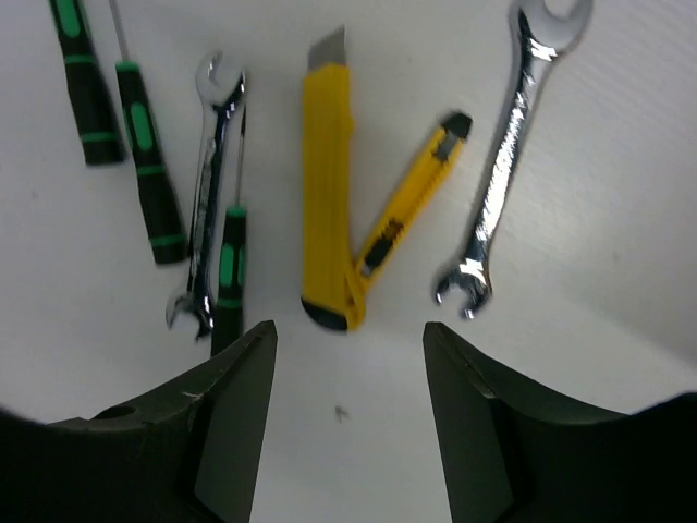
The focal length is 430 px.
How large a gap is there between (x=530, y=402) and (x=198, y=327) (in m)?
0.206

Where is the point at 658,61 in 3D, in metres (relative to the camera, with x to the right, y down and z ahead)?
(0.132, -0.088, 0.184)

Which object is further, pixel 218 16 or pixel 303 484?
pixel 303 484

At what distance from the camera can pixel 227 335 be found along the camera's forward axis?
0.758ft

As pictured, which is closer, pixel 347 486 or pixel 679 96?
pixel 679 96

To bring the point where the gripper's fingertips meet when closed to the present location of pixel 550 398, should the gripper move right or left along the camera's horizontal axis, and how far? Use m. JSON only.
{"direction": "right", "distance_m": 0.040}

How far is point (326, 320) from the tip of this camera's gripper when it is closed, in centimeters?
7.7

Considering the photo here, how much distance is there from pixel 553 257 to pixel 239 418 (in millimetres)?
174

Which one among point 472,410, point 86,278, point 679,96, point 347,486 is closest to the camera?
point 472,410

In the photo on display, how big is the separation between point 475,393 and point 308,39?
0.175 m

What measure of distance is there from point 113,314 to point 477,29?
9.63 inches

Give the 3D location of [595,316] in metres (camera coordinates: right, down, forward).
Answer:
(0.124, 0.027, 0.219)

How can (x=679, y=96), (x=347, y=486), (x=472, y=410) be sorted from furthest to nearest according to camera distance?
(x=347, y=486), (x=679, y=96), (x=472, y=410)

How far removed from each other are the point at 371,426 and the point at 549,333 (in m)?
0.113

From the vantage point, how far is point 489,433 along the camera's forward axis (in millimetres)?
80

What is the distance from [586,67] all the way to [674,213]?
8.1 cm

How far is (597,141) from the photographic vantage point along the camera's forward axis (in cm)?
19.6

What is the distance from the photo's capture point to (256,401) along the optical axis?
0.120 metres

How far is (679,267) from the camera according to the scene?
20.8 cm

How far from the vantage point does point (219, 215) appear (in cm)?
22.3

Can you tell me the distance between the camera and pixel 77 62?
0.655ft

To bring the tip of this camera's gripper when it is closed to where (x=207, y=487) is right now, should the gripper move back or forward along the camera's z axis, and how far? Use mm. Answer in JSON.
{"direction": "back", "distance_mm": 68}

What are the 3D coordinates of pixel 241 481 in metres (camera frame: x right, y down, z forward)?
(-0.028, 0.053, 0.104)

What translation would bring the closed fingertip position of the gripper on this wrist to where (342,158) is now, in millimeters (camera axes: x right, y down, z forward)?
(-3, -73, 54)

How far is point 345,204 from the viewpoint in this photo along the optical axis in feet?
0.681

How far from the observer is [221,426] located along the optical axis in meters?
0.088
